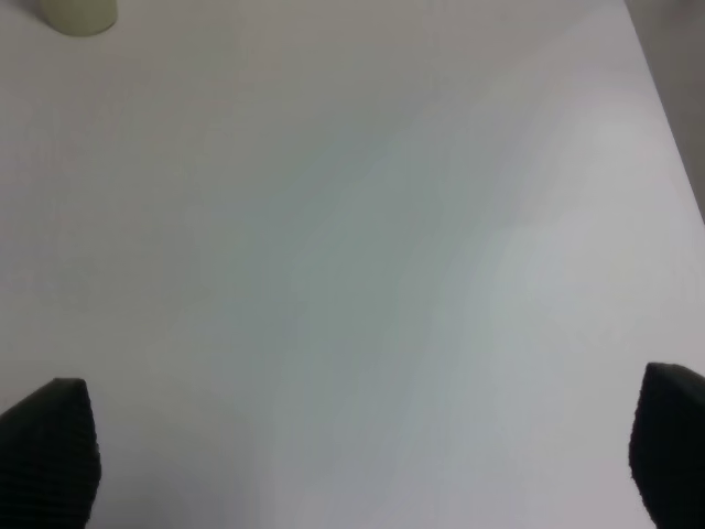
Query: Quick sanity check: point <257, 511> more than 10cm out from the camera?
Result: yes
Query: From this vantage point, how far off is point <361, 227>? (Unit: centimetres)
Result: 42.2
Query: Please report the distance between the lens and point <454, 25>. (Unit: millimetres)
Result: 566
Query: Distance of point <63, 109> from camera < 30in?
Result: yes
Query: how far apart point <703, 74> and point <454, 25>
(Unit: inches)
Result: 9.9
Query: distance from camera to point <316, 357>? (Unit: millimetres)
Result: 362
